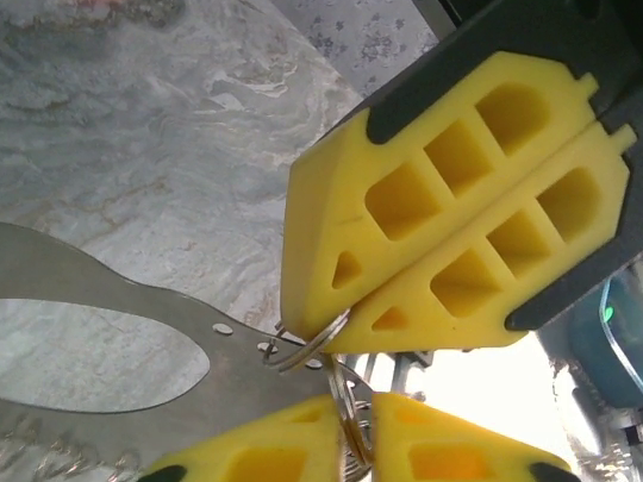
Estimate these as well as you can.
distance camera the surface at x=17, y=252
Relative to the camera, the surface at x=17, y=252 sits at a depth of 25.1 cm.
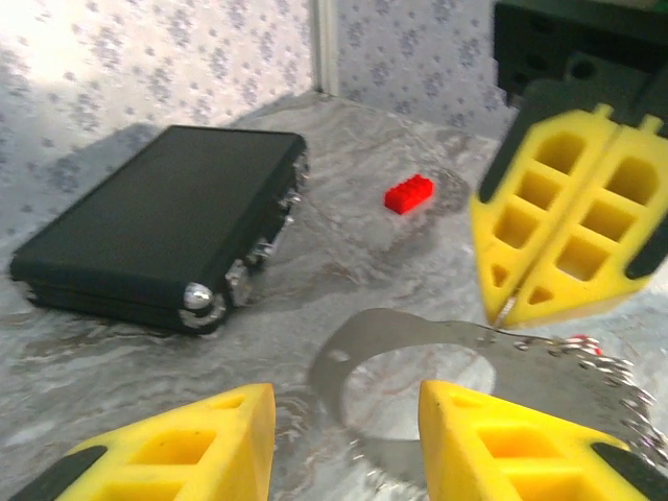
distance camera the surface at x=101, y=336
Relative to the camera, the surface at x=101, y=336 sits at a depth of 38.0 cm.
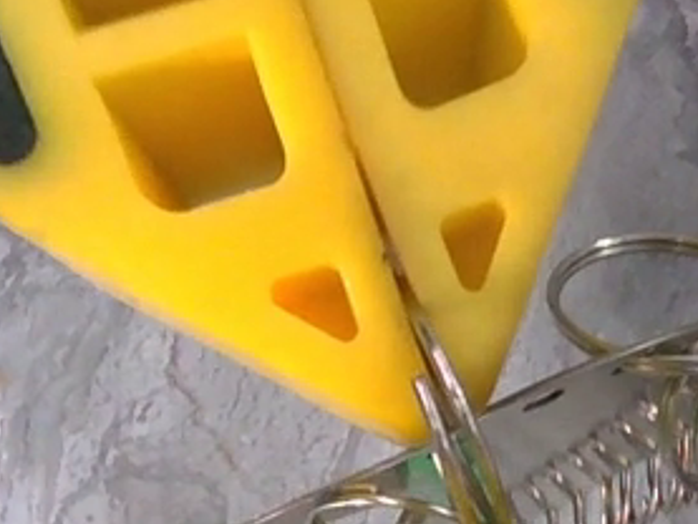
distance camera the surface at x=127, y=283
Relative to the camera, the surface at x=127, y=283 sits at a depth of 7.1 cm.
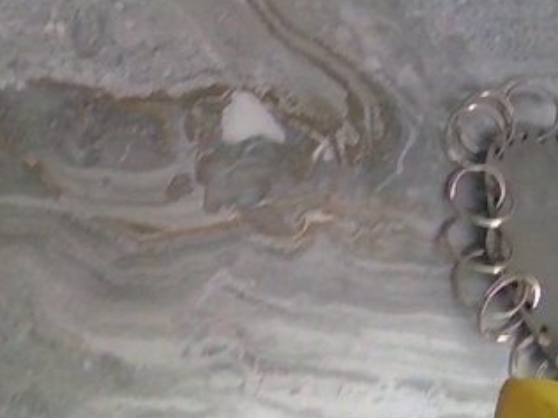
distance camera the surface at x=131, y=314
Relative to the camera, the surface at x=131, y=314 sits at a depth of 18.7 cm.
